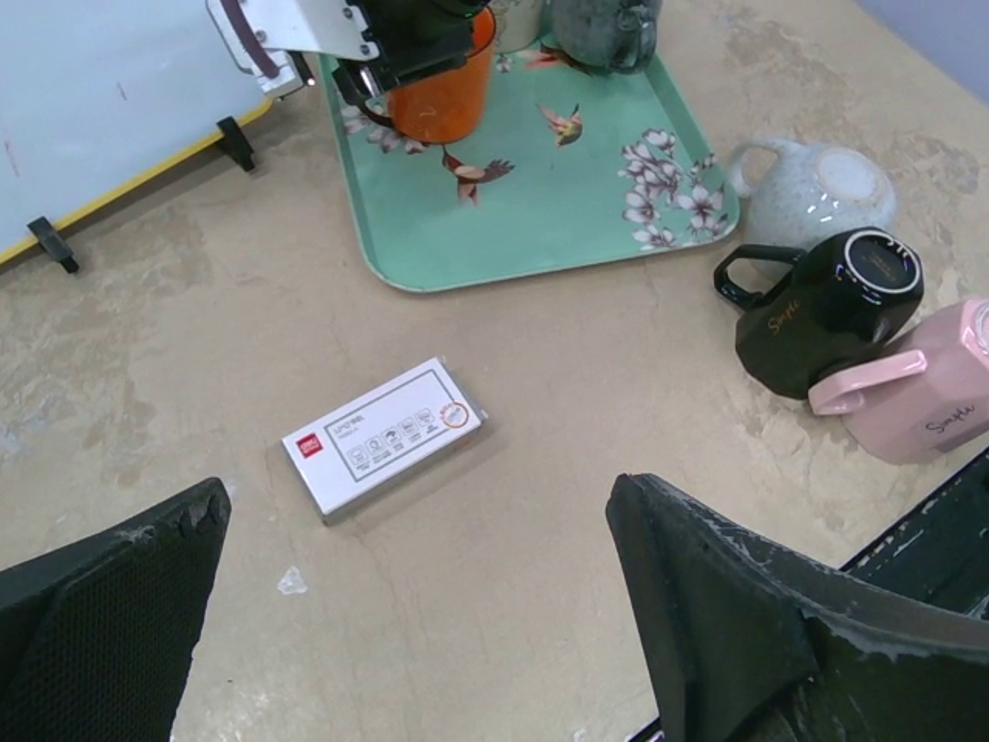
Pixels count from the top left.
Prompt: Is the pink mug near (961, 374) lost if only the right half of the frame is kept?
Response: No

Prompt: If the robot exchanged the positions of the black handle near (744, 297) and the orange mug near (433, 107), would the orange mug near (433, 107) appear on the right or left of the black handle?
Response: Right

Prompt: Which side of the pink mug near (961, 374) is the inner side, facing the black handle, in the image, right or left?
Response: Left

